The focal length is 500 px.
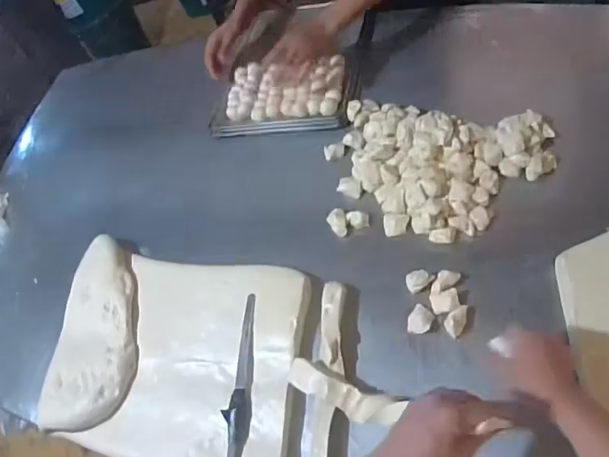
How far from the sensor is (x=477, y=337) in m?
0.707

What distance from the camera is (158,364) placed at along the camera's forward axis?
2.782 feet

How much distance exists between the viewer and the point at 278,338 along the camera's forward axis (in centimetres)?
79.3

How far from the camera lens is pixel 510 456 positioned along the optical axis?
59.2 centimetres

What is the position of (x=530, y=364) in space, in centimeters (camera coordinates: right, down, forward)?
(26.0, 16.5, 52.6)

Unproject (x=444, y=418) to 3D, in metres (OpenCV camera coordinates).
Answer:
(0.123, 0.179, 0.422)

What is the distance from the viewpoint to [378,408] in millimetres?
681

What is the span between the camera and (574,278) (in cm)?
68.1

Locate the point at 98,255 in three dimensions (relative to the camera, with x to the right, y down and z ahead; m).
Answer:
(-0.441, 0.061, 0.989)

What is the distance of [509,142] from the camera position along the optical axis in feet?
2.723

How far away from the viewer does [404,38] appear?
1.281 metres

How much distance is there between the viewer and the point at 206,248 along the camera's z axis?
100.1cm
